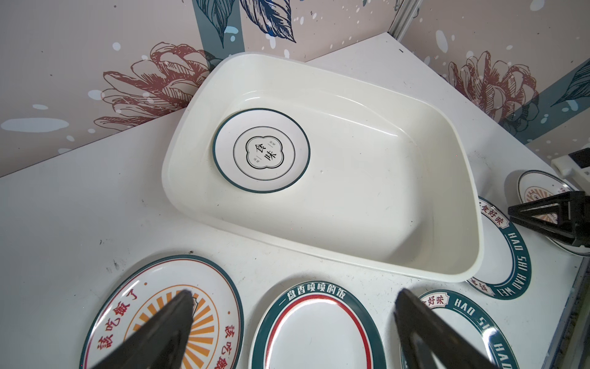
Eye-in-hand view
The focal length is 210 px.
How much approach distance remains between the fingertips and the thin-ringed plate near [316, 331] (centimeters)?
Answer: 10.9 cm along the approach axis.
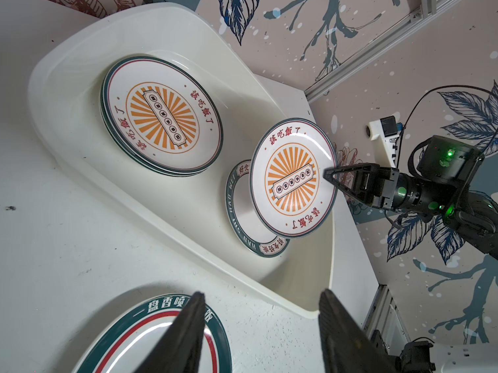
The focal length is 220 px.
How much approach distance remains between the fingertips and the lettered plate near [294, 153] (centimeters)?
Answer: 28.1 cm along the approach axis.
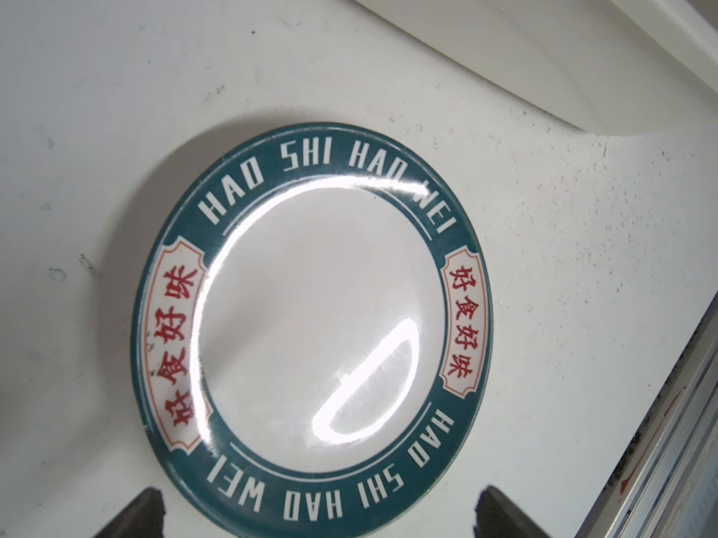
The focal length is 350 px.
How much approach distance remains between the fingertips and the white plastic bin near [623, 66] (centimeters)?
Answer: 12.3 cm along the approach axis.
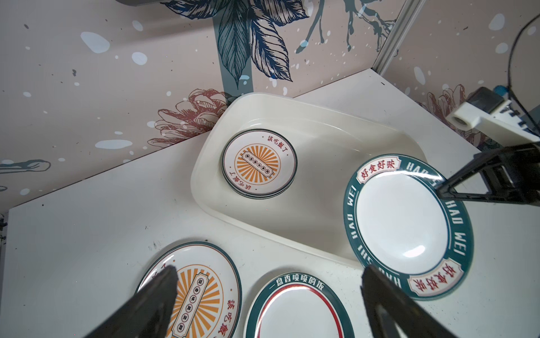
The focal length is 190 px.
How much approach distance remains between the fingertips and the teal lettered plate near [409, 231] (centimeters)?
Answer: 13.6 cm along the approach axis.
